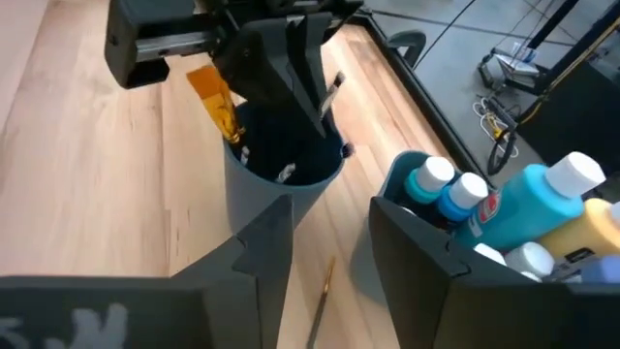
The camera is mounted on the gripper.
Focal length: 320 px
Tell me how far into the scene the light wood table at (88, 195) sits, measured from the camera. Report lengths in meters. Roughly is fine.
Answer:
0.28 meters
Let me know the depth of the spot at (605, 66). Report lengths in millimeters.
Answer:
1860 millimeters
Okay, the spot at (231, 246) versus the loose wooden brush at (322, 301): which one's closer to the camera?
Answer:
the spot at (231, 246)
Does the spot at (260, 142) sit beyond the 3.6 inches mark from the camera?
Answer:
yes
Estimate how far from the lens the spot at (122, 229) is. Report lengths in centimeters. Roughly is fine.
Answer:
27 centimeters
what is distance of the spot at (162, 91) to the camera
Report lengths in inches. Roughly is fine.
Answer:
15 inches
